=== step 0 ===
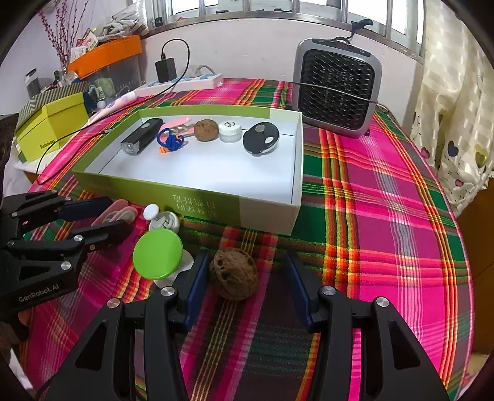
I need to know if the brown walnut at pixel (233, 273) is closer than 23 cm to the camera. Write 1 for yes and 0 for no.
1
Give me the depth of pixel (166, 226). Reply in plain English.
Pixel (166, 226) sits about 12.4 cm away.
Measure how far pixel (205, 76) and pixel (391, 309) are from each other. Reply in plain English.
My estimate is 50.6 cm.
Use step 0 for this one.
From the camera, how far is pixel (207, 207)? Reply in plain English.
13.0 cm or so.
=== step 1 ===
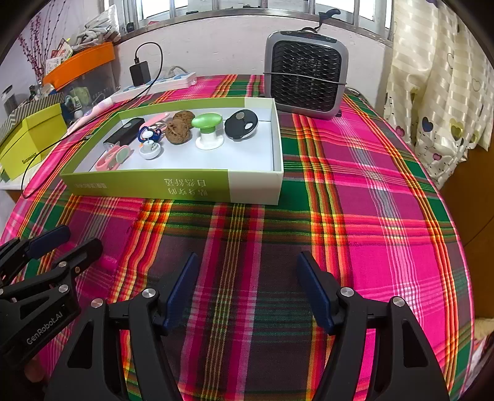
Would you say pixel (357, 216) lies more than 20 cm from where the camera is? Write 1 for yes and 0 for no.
0
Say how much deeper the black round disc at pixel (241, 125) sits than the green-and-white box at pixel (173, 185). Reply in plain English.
5.8 cm behind.
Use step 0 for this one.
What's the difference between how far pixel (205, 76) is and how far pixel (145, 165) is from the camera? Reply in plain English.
18.0 cm.
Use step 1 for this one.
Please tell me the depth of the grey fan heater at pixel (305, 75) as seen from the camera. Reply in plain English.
The grey fan heater at pixel (305, 75) sits about 19.8 cm away.
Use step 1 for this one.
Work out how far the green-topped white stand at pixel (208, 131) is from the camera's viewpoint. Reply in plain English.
Around 18.5 cm.
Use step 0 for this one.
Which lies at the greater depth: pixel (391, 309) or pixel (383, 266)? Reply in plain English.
I think pixel (383, 266).
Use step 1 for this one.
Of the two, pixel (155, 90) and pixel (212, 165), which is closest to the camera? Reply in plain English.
Pixel (212, 165), by the look of it.
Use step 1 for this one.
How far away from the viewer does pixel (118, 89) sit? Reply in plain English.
It's roughly 48.0 cm from the lens.
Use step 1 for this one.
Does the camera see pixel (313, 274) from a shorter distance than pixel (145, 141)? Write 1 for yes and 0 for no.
1
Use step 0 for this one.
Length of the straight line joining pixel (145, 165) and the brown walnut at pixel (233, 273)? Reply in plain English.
About 16.8 cm, straight-line.
